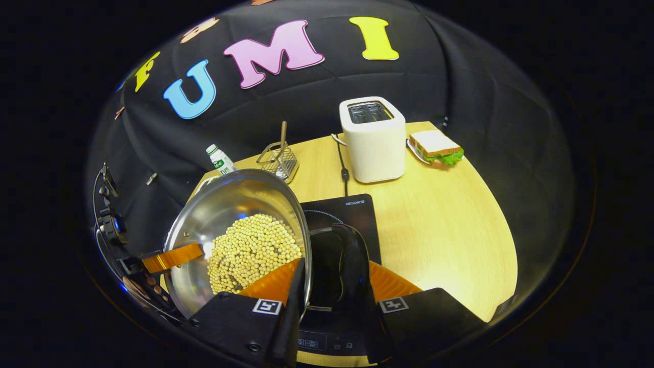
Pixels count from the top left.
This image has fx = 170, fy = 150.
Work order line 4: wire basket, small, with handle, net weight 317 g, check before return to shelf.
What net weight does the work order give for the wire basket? 317 g
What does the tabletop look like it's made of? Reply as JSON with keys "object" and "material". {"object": "tabletop", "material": "wood or wood laminate"}
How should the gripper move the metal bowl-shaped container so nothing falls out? Keep it level, move slowly
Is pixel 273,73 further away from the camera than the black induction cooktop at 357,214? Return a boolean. true
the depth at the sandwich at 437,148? 31.9 cm
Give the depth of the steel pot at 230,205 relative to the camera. 23.4 cm
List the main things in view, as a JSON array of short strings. ["metal pot with small round beige pieces", "black cooktop", "white boxy appliance", "sandwich", "small wire basket", "white and green bottle", "table", "colored letters", "black curtain", "gripper fingers"]
